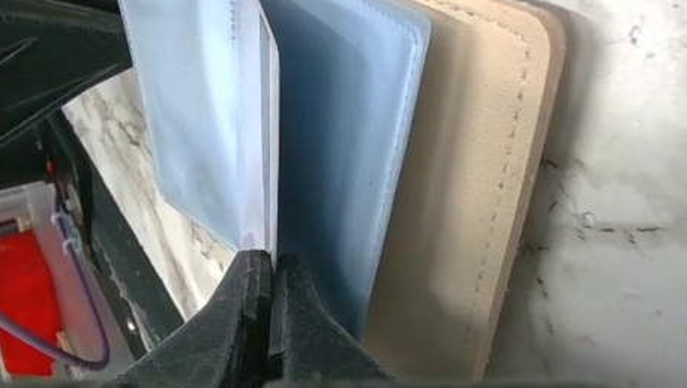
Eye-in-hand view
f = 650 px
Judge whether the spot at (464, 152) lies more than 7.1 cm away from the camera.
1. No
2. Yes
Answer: 2. Yes
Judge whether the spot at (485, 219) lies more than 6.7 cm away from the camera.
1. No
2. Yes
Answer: 2. Yes
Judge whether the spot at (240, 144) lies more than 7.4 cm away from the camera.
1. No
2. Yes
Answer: 2. Yes
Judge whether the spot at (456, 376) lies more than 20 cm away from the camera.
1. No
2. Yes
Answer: 1. No
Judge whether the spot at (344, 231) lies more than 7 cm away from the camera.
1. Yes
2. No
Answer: 1. Yes
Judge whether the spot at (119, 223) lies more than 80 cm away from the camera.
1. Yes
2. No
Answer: 2. No
